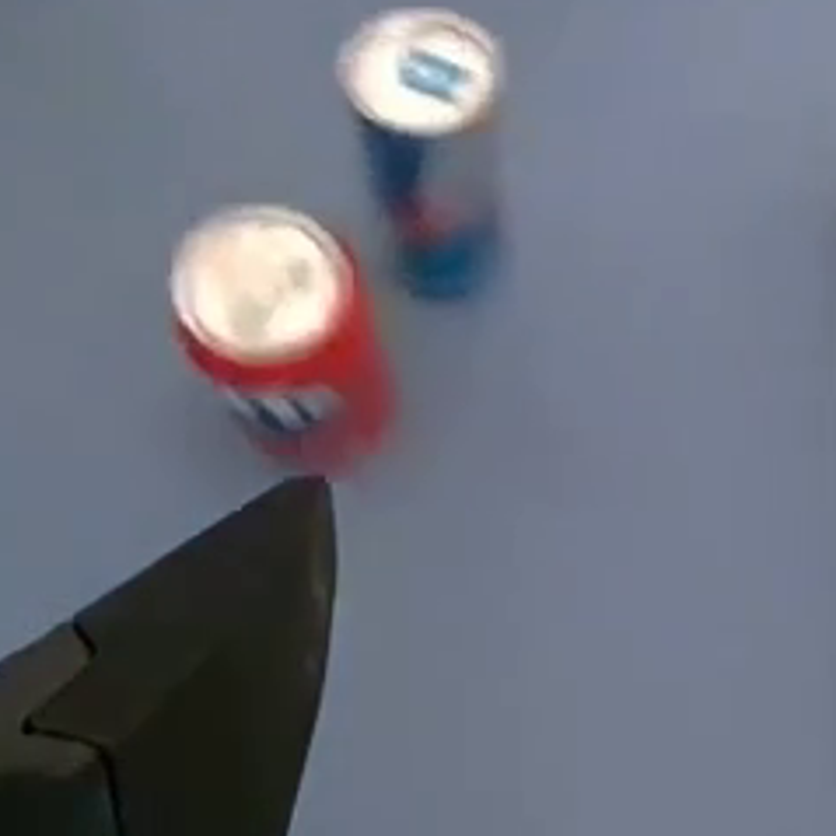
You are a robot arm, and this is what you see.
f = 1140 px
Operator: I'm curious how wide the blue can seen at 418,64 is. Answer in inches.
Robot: Around 1.9 in.
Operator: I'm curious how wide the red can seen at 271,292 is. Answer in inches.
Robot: Around 2.3 in.
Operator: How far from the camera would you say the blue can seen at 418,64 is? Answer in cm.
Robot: Around 41.1 cm.
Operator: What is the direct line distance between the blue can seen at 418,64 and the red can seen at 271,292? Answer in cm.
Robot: Around 9.9 cm.
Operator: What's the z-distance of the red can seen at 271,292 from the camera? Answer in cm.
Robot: Around 38.6 cm.
